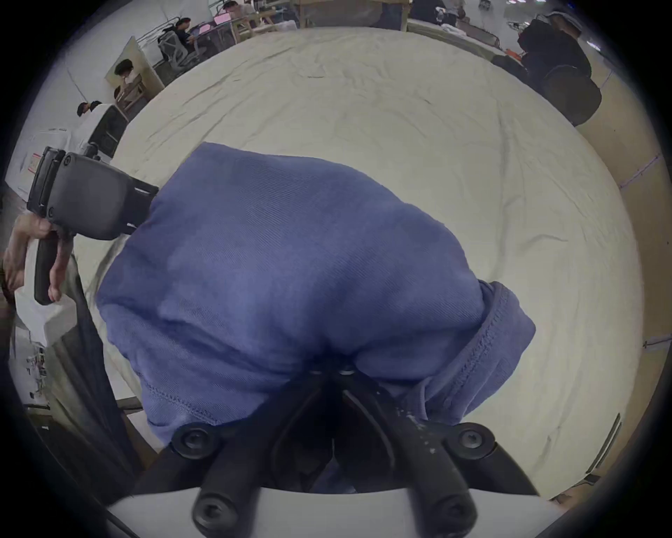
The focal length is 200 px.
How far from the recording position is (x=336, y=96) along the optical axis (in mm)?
166

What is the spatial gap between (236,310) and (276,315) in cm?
1.9

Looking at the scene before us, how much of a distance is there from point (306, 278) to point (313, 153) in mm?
112

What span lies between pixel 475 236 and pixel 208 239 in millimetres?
157

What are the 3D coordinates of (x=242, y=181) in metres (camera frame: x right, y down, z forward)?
(-0.048, -0.045, 0.087)

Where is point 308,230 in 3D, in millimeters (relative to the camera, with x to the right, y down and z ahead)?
(-12, -16, 81)

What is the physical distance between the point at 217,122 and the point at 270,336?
10.06 inches

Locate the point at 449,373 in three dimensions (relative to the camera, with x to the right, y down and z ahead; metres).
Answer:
(0.049, 0.044, 0.069)

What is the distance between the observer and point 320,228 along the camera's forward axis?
0.08 metres

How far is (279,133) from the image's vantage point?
0.15 meters

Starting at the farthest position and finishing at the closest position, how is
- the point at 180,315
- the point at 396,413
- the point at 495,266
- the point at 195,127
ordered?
the point at 195,127
the point at 495,266
the point at 180,315
the point at 396,413

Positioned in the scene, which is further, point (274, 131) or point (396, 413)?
point (274, 131)

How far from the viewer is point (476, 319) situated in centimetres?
7.1

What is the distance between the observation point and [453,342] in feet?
0.24

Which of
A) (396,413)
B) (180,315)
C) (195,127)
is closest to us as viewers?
(396,413)

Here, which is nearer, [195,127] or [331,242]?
[331,242]

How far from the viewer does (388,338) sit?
0.08m

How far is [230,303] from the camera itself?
8.0 cm

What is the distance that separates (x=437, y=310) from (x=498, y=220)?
0.351ft

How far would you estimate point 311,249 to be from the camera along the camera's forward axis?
0.08 m

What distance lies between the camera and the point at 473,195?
0.397 feet

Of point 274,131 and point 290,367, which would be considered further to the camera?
point 274,131
